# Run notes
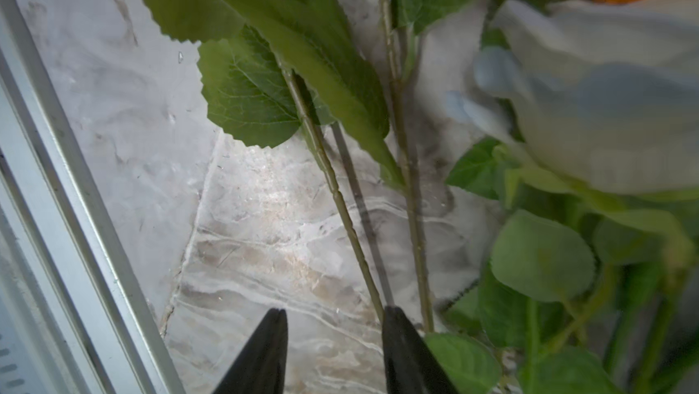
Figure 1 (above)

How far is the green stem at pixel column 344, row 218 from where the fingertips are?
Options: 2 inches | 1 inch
2 inches

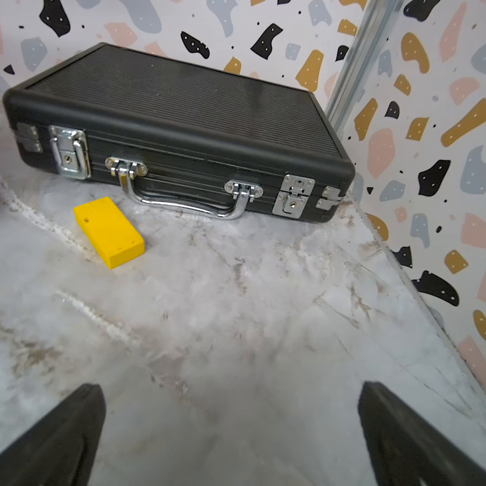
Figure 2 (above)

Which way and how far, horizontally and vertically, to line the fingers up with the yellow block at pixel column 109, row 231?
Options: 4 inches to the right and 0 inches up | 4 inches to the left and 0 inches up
4 inches to the left and 0 inches up

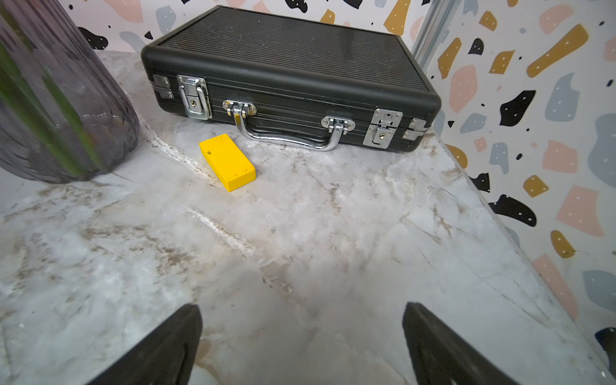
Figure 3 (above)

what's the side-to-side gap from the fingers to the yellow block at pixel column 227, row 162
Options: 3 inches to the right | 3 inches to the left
3 inches to the left

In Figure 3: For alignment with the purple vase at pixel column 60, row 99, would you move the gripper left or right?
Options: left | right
left

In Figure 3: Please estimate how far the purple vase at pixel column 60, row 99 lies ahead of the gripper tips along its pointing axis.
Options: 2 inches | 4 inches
4 inches

